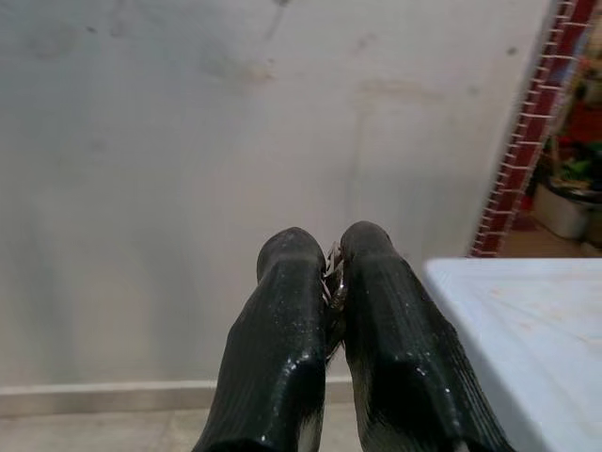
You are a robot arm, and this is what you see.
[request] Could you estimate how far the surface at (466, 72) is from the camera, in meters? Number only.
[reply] 0.737
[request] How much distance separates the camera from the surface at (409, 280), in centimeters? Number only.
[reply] 7.0
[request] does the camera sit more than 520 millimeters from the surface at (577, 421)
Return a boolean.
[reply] False
